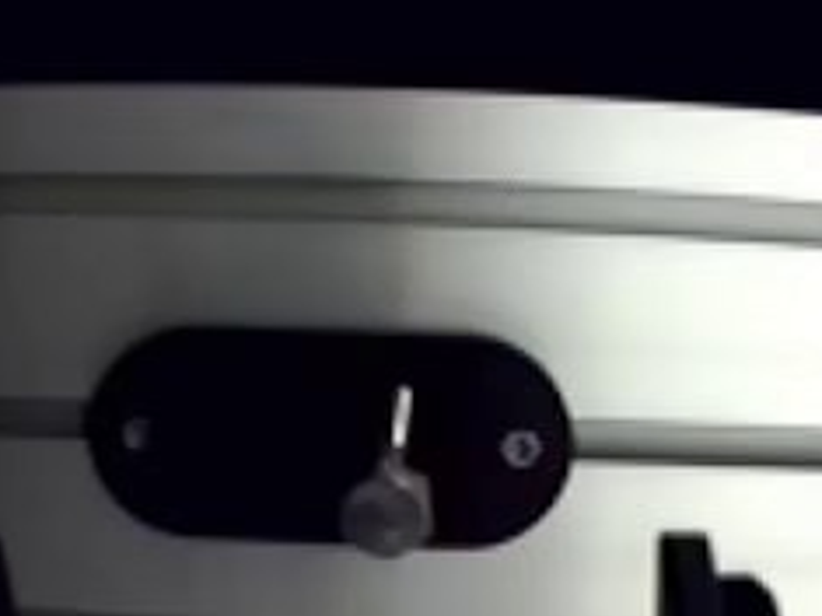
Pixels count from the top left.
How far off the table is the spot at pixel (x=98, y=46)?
0.0 cm
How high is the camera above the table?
28.7 cm
